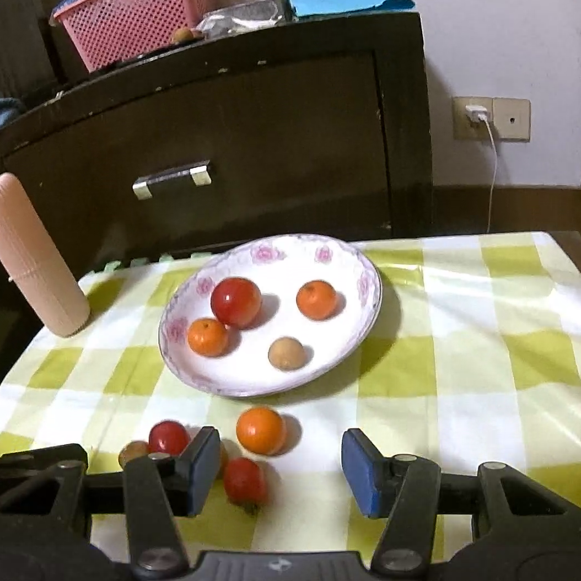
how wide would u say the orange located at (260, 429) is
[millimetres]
34 millimetres

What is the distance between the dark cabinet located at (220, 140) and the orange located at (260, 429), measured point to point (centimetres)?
29.9 centimetres

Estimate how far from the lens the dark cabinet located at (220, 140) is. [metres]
0.387 metres

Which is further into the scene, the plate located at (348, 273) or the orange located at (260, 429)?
the plate

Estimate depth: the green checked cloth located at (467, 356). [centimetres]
27.8 centimetres

